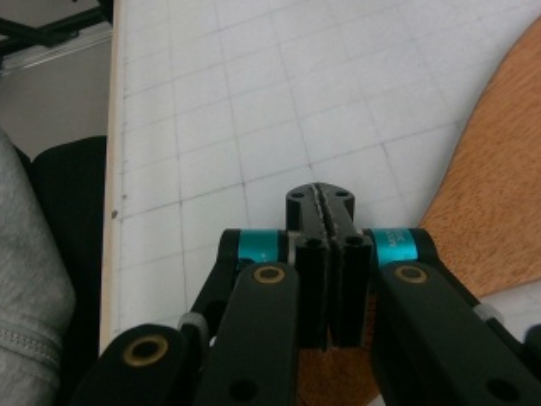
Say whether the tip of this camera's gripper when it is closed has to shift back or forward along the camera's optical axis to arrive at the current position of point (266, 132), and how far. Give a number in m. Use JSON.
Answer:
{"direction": "forward", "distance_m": 0.020}

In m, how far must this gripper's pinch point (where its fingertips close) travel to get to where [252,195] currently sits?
0.023

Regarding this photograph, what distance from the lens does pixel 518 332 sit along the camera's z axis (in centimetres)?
8.8

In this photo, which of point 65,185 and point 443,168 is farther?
point 65,185

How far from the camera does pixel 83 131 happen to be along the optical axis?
1.131m

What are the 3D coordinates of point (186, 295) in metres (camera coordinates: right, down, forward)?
(-0.026, 0.029, 0.115)

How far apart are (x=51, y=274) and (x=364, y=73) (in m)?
0.228

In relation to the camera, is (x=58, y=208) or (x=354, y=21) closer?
(x=354, y=21)

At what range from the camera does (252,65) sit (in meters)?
0.148

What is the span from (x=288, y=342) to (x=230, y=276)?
0.98 inches

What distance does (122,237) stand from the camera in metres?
0.130

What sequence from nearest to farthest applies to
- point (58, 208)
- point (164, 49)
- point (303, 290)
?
point (303, 290) → point (164, 49) → point (58, 208)

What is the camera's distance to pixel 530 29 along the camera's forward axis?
115 mm

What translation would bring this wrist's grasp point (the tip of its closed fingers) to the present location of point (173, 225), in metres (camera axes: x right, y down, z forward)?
(-0.045, 0.001, 0.015)

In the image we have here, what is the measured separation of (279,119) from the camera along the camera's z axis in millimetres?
134

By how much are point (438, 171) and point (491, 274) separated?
0.034m

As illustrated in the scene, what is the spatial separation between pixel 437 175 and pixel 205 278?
78 millimetres

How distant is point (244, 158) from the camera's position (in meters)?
0.131

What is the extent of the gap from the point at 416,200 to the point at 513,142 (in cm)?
3.1

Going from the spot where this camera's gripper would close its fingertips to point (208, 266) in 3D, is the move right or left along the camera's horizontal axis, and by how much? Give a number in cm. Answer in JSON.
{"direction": "left", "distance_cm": 3.1}

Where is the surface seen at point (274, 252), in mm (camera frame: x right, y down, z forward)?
(1, 10, 75)

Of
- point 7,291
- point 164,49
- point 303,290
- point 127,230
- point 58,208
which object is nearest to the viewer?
point 303,290

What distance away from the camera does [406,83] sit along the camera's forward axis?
0.126m

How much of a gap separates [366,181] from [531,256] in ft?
0.156

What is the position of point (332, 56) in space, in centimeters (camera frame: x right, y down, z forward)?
(2.4, -5.6, 13.9)

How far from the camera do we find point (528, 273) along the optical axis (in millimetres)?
88

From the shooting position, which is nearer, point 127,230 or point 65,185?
point 127,230
